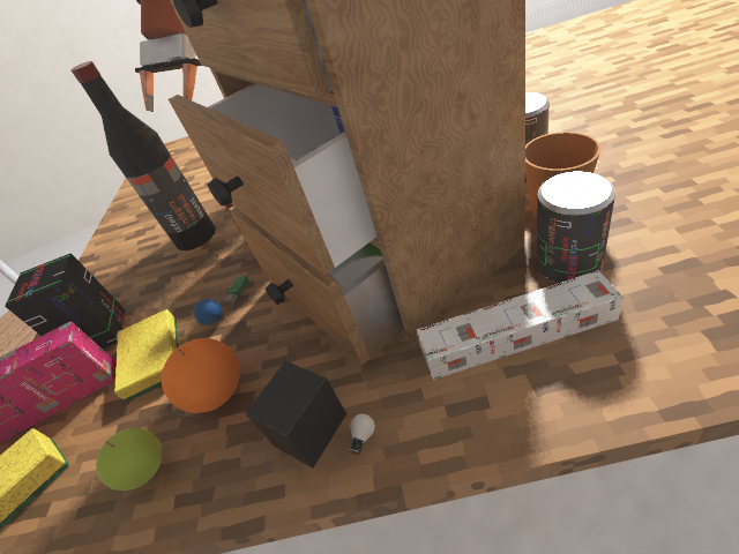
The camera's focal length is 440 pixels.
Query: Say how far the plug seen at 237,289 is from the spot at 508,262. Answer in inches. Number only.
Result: 14.9
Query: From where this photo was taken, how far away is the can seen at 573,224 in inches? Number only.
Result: 17.5
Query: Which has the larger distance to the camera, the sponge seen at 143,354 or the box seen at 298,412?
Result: sponge
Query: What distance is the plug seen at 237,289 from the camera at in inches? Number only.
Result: 24.8
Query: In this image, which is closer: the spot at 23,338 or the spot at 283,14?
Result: spot at 283,14
